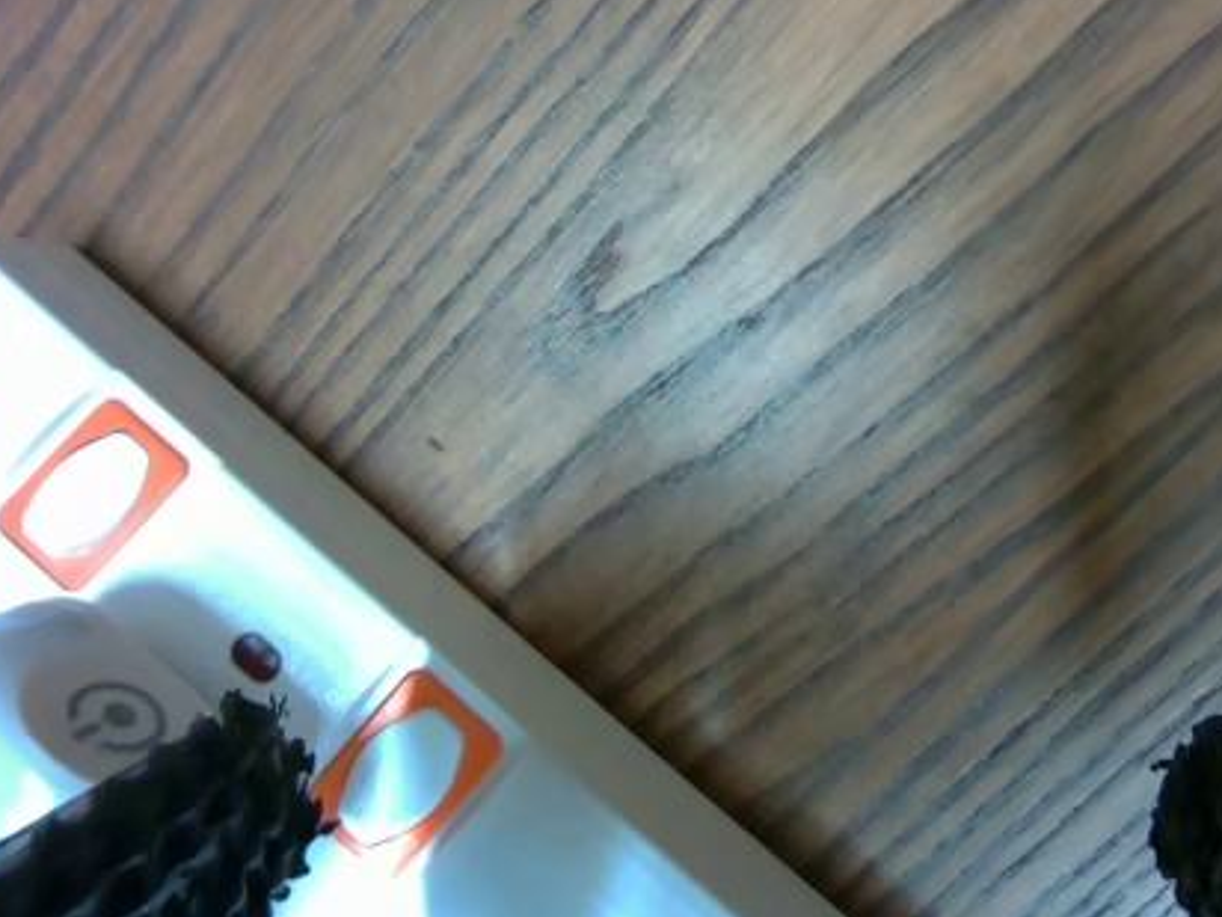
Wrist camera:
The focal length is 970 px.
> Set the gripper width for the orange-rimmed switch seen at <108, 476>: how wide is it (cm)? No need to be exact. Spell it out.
Two centimetres
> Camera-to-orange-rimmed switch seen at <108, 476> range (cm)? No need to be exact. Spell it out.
Twelve centimetres
